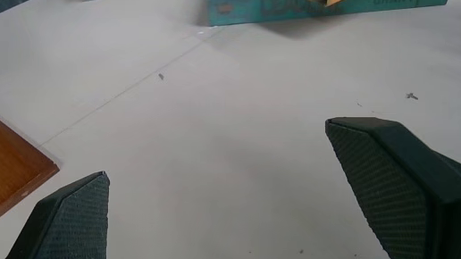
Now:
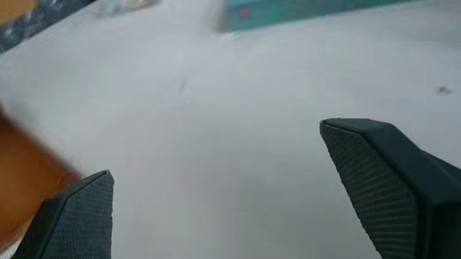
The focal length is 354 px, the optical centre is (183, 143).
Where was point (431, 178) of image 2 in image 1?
on the gripper
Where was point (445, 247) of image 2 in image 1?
on the gripper
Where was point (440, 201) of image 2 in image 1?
on the gripper
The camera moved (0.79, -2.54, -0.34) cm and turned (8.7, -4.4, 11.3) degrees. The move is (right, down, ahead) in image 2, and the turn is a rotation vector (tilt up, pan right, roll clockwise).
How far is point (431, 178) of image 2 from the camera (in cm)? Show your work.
Same point in image 1: it moves with the camera, so can't triangulate
Depth by eye ≈ 6.4 cm
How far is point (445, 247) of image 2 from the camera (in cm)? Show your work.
Same point in image 1: it moves with the camera, so can't triangulate
Depth by eye ≈ 6.2 cm
